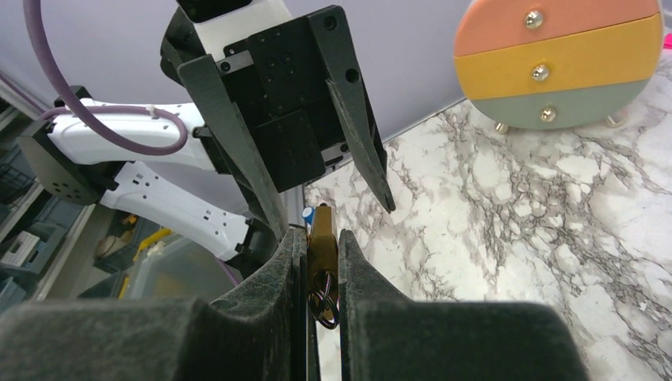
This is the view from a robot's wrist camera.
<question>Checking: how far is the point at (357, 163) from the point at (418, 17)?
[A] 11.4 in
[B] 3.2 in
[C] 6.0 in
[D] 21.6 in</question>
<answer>[D]</answer>
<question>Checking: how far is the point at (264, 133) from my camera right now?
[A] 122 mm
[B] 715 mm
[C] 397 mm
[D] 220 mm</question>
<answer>[D]</answer>
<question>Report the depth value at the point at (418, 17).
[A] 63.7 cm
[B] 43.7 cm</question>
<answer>[A]</answer>
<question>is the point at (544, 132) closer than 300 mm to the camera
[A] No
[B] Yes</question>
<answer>[A]</answer>
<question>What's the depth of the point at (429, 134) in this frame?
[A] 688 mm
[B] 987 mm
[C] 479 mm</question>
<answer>[A]</answer>
